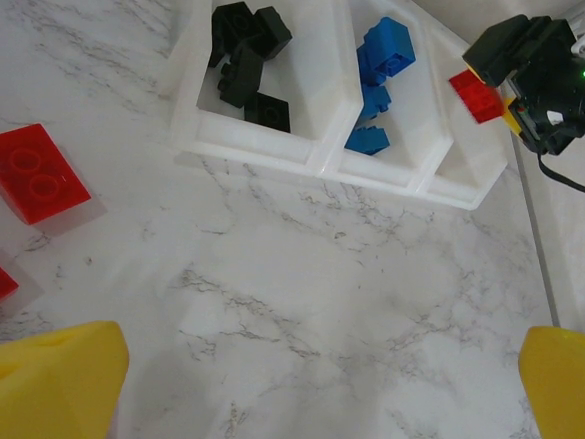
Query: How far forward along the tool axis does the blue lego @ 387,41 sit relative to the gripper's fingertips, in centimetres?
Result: Approximately 33.1 centimetres
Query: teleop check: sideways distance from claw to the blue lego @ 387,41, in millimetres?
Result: Right 57 millimetres
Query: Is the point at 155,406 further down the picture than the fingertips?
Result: Yes
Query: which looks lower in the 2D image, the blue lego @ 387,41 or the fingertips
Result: The fingertips
